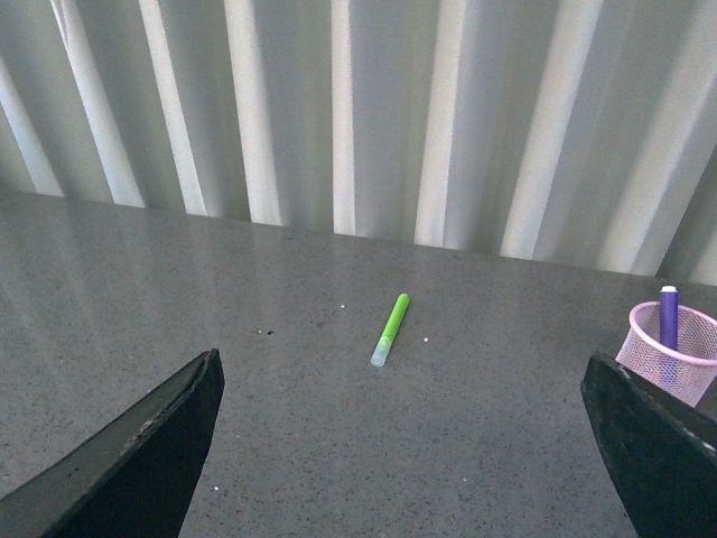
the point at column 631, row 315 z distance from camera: 44.3cm
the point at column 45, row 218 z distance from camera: 80.0cm
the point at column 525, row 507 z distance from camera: 36.6cm
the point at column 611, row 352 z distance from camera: 53.9cm
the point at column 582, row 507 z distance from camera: 36.8cm
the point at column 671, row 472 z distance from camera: 7.6cm
